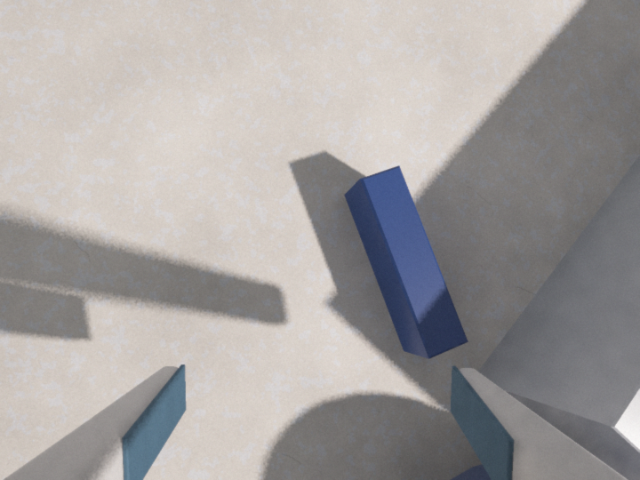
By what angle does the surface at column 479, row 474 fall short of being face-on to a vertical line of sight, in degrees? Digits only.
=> 83
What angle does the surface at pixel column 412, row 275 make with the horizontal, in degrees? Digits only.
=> 0
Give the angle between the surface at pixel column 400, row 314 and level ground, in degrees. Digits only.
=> 90
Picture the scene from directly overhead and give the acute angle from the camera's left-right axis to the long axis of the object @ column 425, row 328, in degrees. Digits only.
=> 69
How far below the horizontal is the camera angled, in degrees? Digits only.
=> 78
